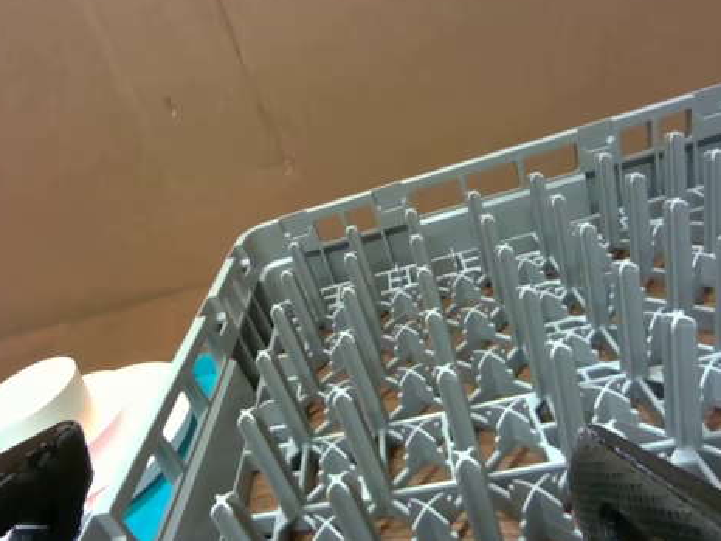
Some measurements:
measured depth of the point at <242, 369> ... 15.5 in.
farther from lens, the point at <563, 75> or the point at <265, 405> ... The point at <563, 75>.
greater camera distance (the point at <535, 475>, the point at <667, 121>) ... The point at <667, 121>.
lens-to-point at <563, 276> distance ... 15.9 in.
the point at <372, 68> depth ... 21.0 in.
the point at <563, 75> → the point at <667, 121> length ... 4.2 in.
